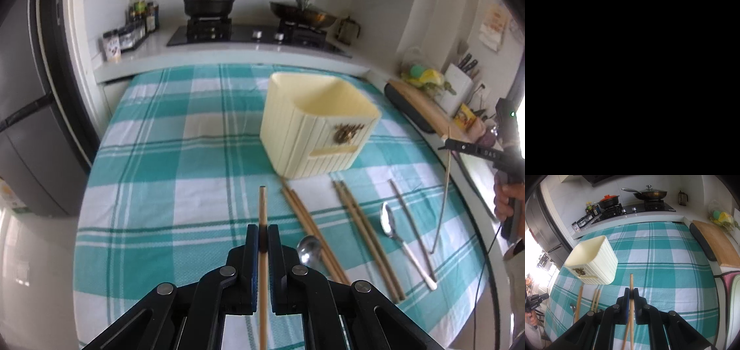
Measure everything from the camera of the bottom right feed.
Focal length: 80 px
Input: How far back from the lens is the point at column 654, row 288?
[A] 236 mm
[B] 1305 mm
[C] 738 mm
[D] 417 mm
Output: A
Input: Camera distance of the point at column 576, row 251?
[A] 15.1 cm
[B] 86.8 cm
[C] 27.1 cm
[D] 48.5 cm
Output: C
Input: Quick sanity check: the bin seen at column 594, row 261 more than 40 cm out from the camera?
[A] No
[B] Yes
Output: A
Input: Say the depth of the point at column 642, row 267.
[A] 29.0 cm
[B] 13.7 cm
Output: A
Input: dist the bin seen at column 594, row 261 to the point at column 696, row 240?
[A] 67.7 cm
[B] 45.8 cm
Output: B
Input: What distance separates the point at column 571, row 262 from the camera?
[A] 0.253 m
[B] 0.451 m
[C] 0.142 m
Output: A
